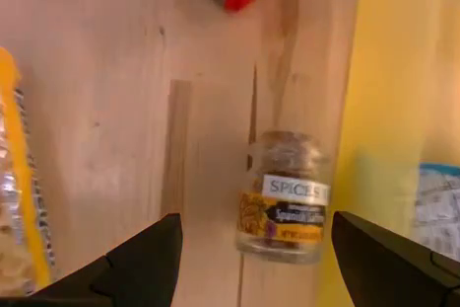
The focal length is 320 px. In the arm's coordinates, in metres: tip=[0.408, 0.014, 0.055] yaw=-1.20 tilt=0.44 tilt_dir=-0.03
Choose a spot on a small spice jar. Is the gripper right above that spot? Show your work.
Small spice jar: pixel (286, 191)
Going straight down, the gripper lands at: (243, 220)
Error right in the image ≈ 0.016 m
Error up in the image ≈ 0.013 m
Image right, in the arm's axes = (cos(yaw), sin(yaw)) = (cos(-1.20), sin(-1.20)) = (0.362, -0.932)
Image up, in the arm's axes = (-sin(yaw), cos(yaw)) = (0.932, 0.362)
Move = error right * image right + error up * image up = 0.016 * (0.362, -0.932) + 0.013 * (0.932, 0.362) = (0.018, -0.010) m
New position = tip + move = (0.408, 0.014) + (0.018, -0.010) = (0.426, 0.004) m
Distance to move = sqrt(0.018^2 + (-0.010)^2) = 0.021 m
Lined up (within 0.02 m)? 0.021 >= 0.02, so no
